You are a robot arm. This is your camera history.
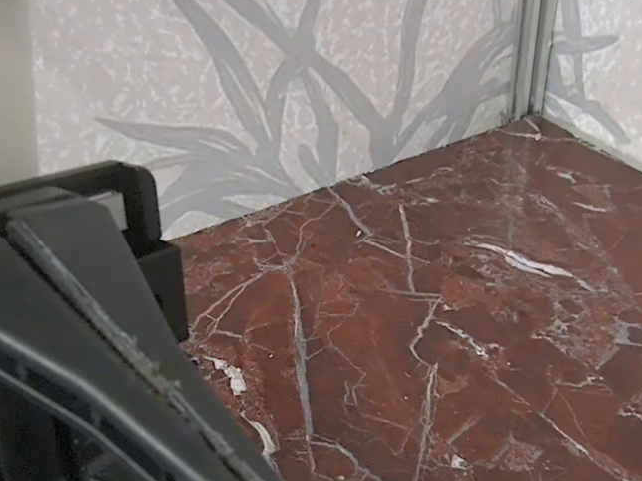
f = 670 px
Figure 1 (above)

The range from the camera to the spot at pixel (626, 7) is 750 mm.
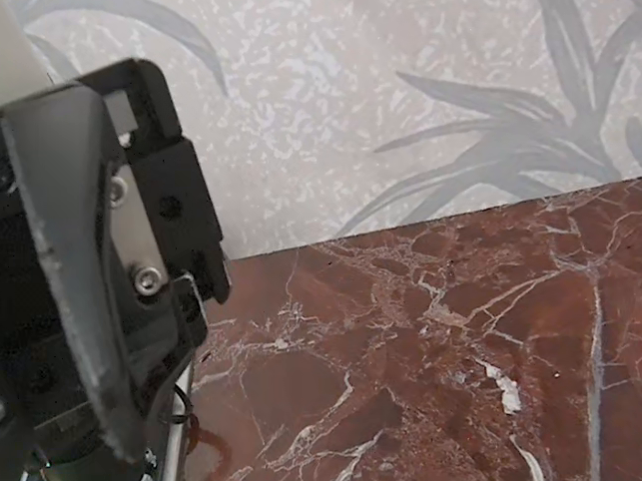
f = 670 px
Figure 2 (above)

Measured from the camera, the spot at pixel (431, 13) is 631 mm away.
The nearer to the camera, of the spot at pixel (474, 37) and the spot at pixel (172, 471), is the spot at pixel (172, 471).
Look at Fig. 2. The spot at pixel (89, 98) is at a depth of 144 mm.
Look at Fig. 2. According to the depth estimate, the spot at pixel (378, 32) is 635 mm from the camera.
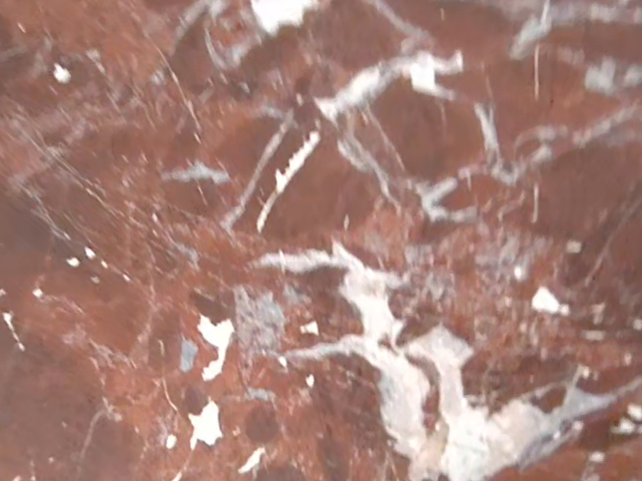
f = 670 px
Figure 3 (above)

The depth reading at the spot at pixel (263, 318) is 189 mm.
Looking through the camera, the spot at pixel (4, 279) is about 212 mm away.
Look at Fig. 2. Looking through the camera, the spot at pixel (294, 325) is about 567 mm away.
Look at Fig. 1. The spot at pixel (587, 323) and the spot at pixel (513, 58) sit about 423 mm from each other.
